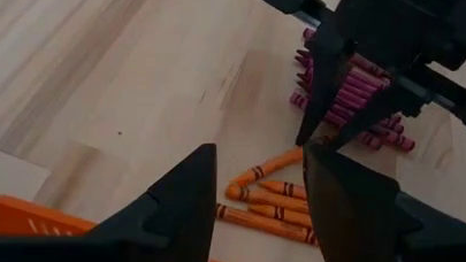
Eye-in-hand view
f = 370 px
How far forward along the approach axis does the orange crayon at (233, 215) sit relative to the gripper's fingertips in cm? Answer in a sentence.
Ignoring sideways offset, the orange crayon at (233, 215) is ahead of the fingertips along the approach axis by 10.7cm.
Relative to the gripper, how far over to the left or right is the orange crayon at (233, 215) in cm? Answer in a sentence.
In the left-right direction, the orange crayon at (233, 215) is displaced from the claw by 0.9cm left.
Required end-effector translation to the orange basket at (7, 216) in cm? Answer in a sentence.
The fingertips will meet the orange basket at (7, 216) after a gripper-frame move of 12.1cm left, 6.2cm down and 5.4cm forward.
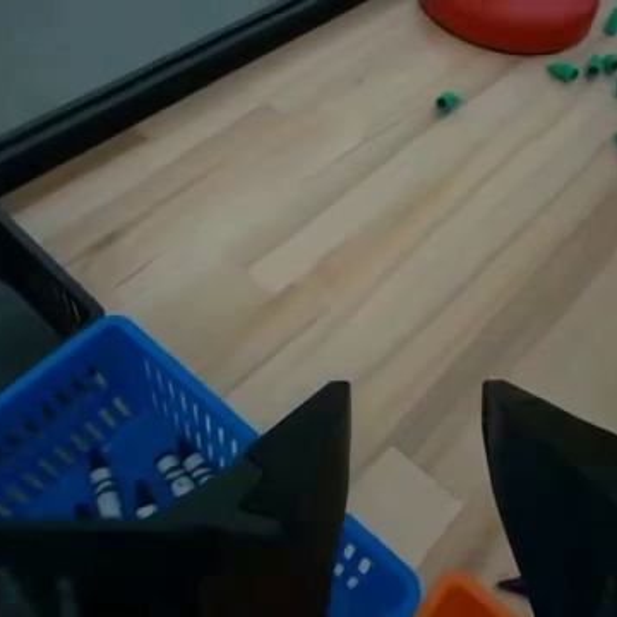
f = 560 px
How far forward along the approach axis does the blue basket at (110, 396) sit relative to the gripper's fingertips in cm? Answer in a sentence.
Ignoring sideways offset, the blue basket at (110, 396) is ahead of the fingertips along the approach axis by 10.8cm.
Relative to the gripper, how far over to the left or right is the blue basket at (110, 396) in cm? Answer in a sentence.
In the left-right direction, the blue basket at (110, 396) is displaced from the claw by 12.1cm left.
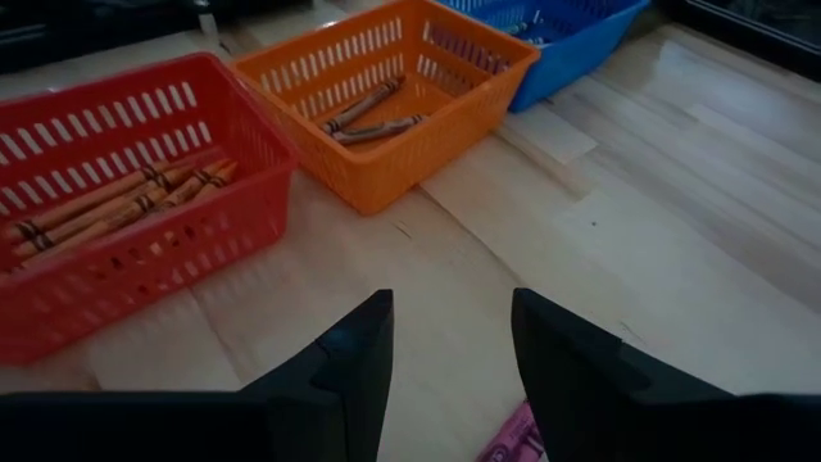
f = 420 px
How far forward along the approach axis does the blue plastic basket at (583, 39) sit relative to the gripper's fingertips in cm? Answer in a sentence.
Ignoring sideways offset, the blue plastic basket at (583, 39) is ahead of the fingertips along the approach axis by 22.5cm.
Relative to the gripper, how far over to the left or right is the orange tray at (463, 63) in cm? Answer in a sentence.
In the left-right direction, the orange tray at (463, 63) is displaced from the claw by 2.3cm right.
